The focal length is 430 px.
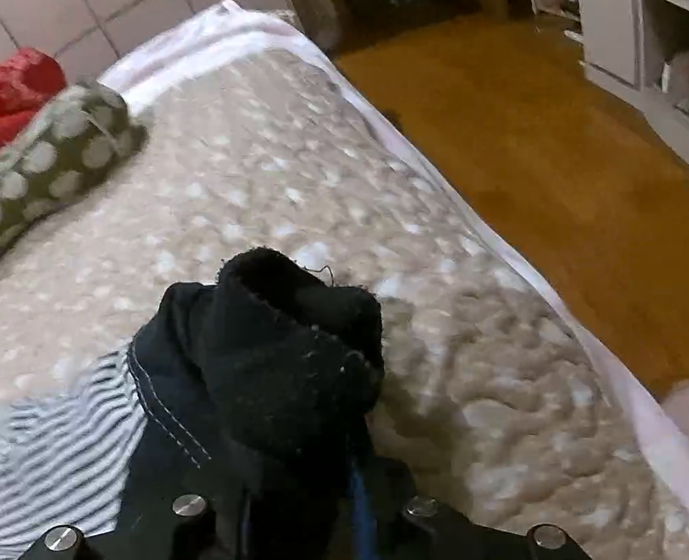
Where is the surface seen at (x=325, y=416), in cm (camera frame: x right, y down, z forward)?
(-0.4, 3.3, 9.8)

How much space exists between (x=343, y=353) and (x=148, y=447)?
0.278 ft

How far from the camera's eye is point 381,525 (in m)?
0.07

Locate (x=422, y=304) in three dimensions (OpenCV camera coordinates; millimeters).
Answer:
(33, 10, 176)

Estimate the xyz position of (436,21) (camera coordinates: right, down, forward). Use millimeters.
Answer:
(568, -1499, 2092)

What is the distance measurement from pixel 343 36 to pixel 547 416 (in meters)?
2.67

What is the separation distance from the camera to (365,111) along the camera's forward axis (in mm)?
356

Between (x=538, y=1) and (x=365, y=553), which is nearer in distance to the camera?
(x=365, y=553)

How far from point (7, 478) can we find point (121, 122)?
1.320 feet

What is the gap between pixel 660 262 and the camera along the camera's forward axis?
2.478 feet

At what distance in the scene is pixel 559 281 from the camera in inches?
32.22

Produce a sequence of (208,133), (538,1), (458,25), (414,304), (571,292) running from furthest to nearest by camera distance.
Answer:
(458,25)
(538,1)
(571,292)
(208,133)
(414,304)

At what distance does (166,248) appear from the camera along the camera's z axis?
0.819ft

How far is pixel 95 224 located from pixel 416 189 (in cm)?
28.2

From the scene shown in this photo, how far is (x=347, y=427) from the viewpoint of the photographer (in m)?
0.10

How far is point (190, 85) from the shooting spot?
1.766ft

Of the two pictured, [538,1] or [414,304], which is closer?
[414,304]

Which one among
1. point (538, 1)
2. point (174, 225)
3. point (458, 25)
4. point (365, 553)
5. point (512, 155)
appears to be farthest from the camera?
point (458, 25)

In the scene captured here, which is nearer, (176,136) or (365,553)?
(365,553)

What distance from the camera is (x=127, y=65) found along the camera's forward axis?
38.69 inches

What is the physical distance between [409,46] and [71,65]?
1.69 metres

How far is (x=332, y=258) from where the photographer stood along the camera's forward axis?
8.02 inches

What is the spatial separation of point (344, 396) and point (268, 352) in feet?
0.07
